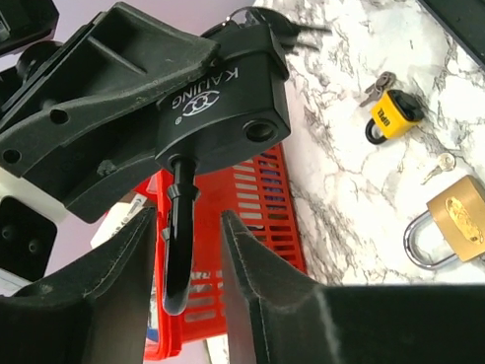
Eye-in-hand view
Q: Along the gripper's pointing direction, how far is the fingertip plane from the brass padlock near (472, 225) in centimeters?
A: Approx. 10.5 cm
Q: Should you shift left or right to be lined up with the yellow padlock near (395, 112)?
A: Right
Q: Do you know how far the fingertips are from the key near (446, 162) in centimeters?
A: Approx. 35.3 cm
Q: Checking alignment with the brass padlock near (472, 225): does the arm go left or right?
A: Right
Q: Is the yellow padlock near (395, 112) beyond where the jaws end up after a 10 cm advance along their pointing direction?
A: Yes
